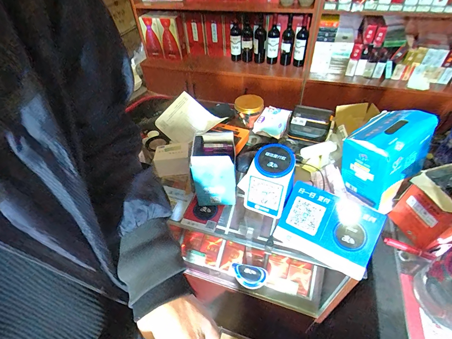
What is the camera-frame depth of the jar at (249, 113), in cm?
73.0
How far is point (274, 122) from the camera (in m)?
0.682
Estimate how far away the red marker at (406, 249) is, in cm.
42.9
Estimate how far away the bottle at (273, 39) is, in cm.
159.0
